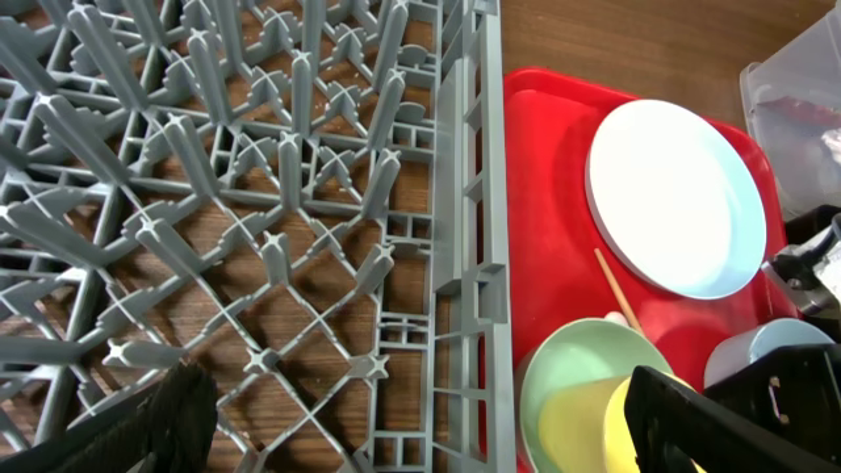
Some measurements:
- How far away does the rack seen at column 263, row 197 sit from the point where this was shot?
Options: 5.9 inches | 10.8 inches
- 10.8 inches
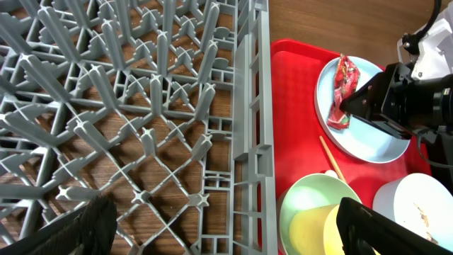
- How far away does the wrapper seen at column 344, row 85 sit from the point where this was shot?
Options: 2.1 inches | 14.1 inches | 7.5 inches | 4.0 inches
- 14.1 inches
